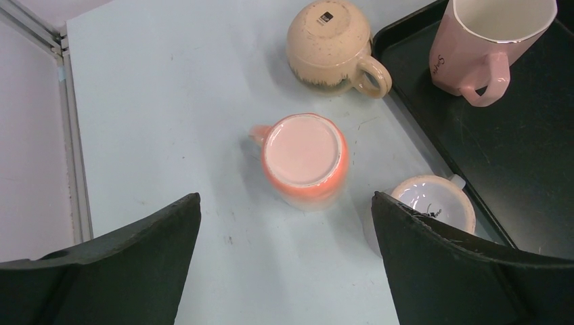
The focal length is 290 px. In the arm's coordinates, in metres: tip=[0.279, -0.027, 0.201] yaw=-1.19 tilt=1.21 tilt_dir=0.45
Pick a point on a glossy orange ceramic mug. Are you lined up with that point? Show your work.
Glossy orange ceramic mug: pixel (304, 145)
Where the gripper would land if it went straight down: (317, 234)
Error right in the image ≈ -0.002 m
Error up in the image ≈ 0.072 m
Image right, in the arm's axes = (cos(yaw), sin(yaw)) = (cos(-1.19), sin(-1.19)) = (0.372, -0.928)
Image up, in the arm's axes = (-sin(yaw), cos(yaw)) = (0.928, 0.372)
Move = error right × image right + error up × image up = -0.002 × (0.372, -0.928) + 0.072 × (0.928, 0.372) = (0.066, 0.029) m
Target = tip + move = (0.279, -0.027) + (0.066, 0.029) = (0.345, 0.002) m
Distance to move = √(0.066² + 0.029²) = 0.072 m
Lined up (within 0.02 m)? 0.072 ≥ 0.02, so no
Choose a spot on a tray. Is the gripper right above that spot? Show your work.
Tray: pixel (503, 142)
Where the gripper would land if it went straight down: (317, 234)
Error right in the image ≈ 0.213 m
Error up in the image ≈ 0.096 m
Image right, in the arm's axes = (cos(yaw), sin(yaw)) = (cos(-1.19), sin(-1.19)) = (0.372, -0.928)
Image up, in the arm's axes = (-sin(yaw), cos(yaw)) = (0.928, 0.372)
Move = error right × image right + error up × image up = 0.213 × (0.372, -0.928) + 0.096 × (0.928, 0.372) = (0.168, -0.162) m
Target = tip + move = (0.279, -0.027) + (0.168, -0.162) = (0.447, -0.189) m
Distance to move = √(0.168² + (-0.162)²) = 0.233 m
Lined up (within 0.02 m)? 0.233 ≥ 0.02, so no
